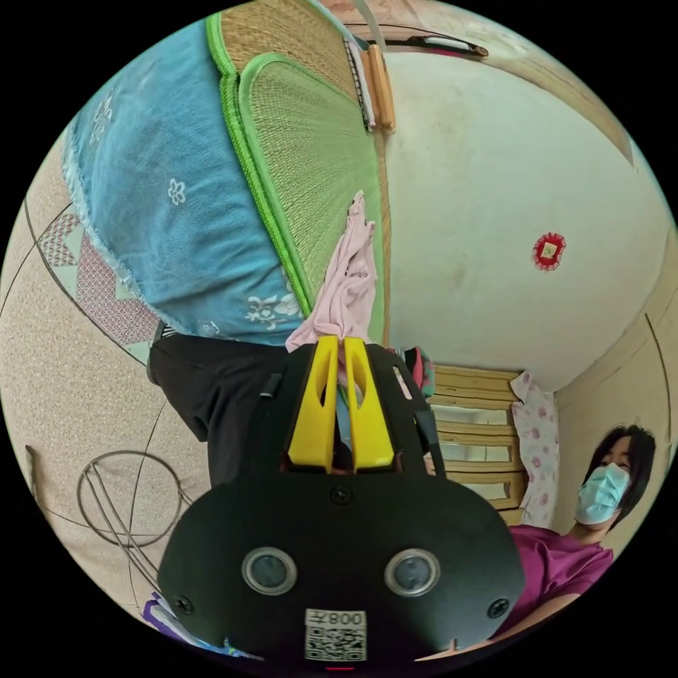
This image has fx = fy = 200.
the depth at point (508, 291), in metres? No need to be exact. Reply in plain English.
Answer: Estimated at 1.5 metres.
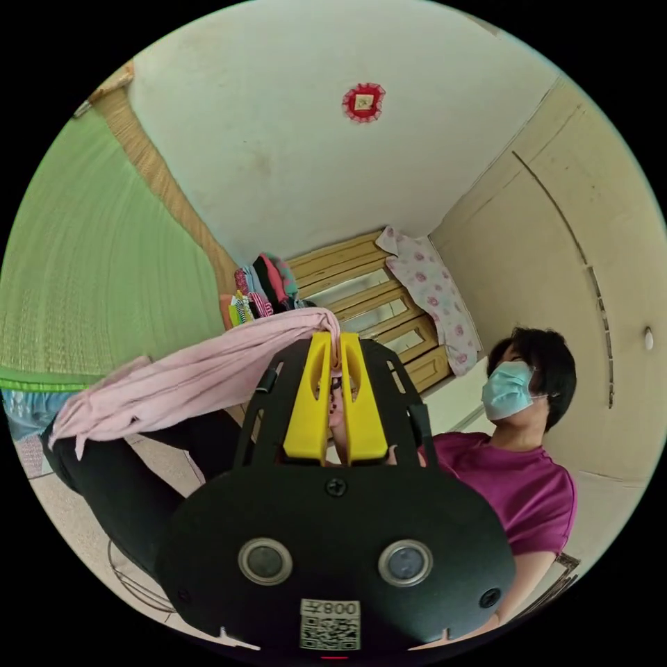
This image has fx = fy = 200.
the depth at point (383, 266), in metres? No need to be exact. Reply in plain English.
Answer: Estimated at 2.7 metres.
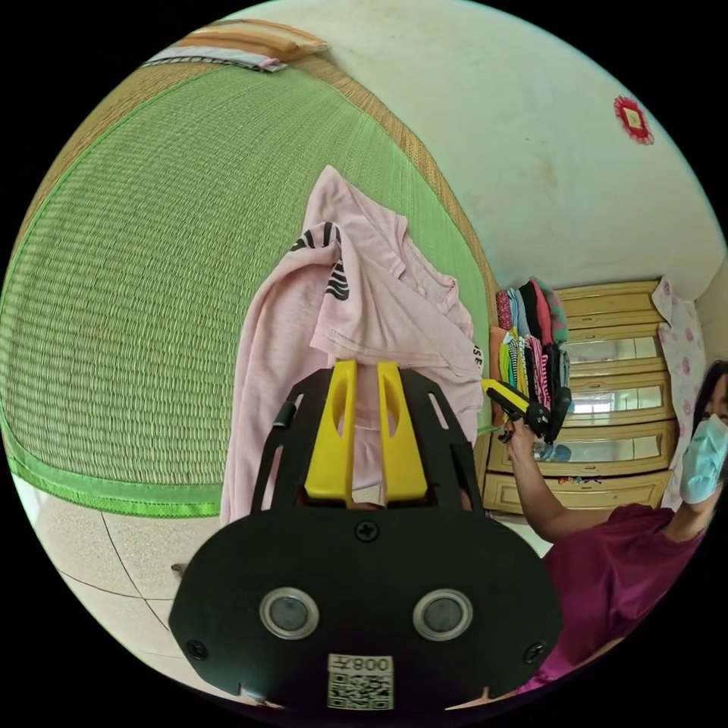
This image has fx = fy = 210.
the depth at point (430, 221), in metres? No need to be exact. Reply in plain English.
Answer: Estimated at 0.6 metres.
